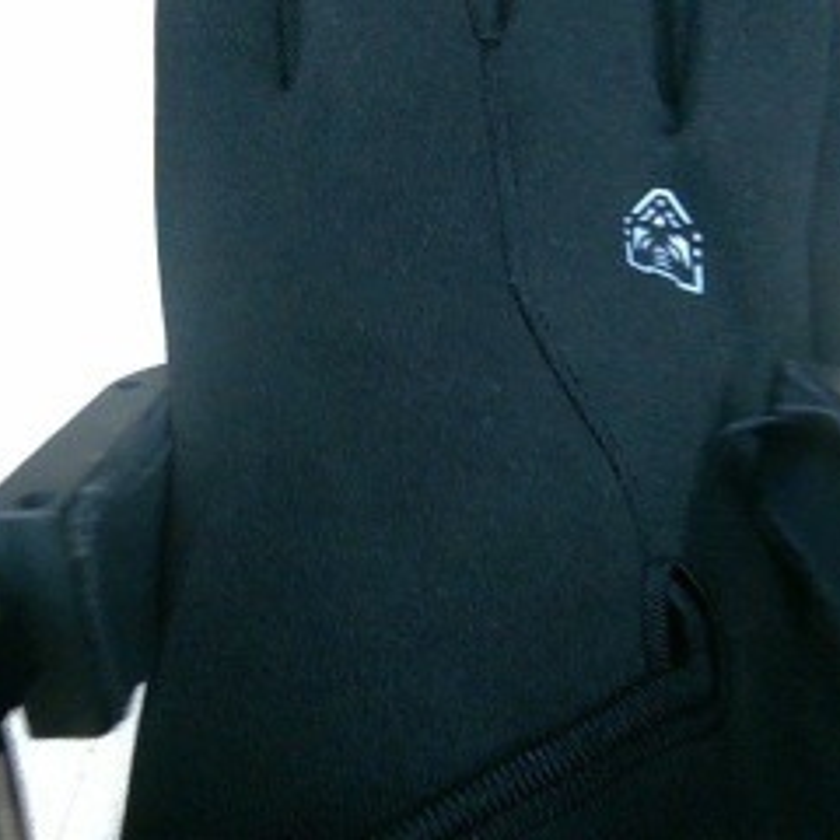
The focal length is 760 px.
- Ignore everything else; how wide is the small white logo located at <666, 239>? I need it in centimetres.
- Roughly 1.0 cm
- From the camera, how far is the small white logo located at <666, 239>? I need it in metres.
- Roughly 0.098 m
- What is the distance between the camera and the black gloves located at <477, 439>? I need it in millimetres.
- Roughly 87 mm
